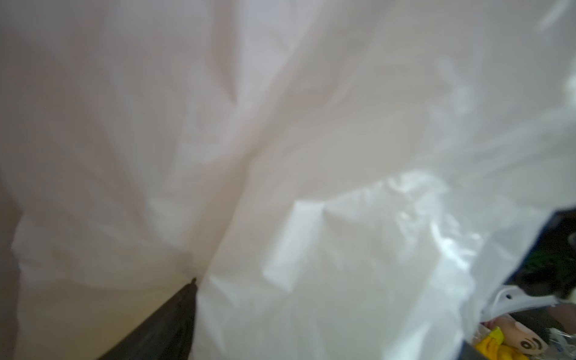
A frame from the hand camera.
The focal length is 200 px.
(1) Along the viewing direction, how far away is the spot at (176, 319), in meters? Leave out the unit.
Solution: 0.079
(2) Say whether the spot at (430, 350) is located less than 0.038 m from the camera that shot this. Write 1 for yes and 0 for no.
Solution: 0
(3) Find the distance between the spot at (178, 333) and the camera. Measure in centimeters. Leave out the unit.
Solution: 8.1
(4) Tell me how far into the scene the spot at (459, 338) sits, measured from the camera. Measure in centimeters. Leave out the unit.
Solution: 6.3
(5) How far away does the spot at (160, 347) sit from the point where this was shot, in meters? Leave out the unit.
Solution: 0.071
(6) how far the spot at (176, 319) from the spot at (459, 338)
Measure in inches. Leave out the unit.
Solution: 3.8
